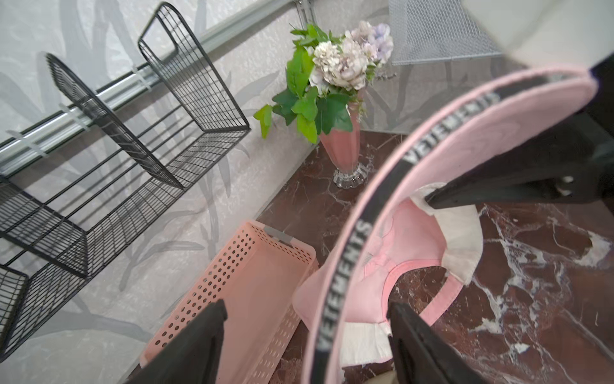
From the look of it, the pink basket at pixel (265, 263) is five hundred two millimetres from the camera.
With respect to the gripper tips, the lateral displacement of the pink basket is ninety-four millimetres to the left.
